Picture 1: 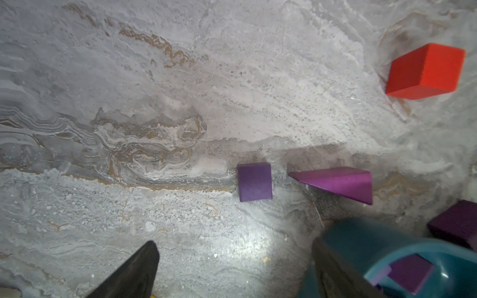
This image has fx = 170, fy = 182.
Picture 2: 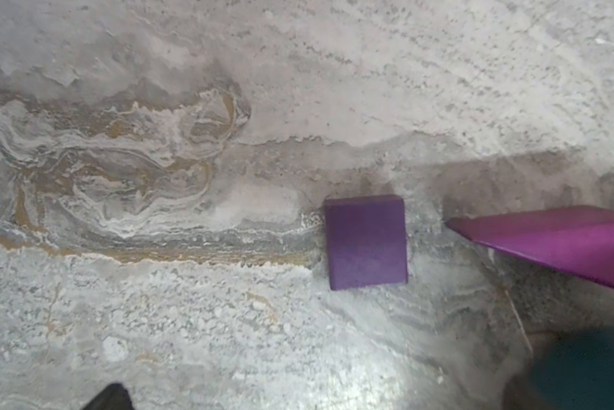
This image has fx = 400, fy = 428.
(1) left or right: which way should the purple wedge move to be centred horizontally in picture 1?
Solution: left
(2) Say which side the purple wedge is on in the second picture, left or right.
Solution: right
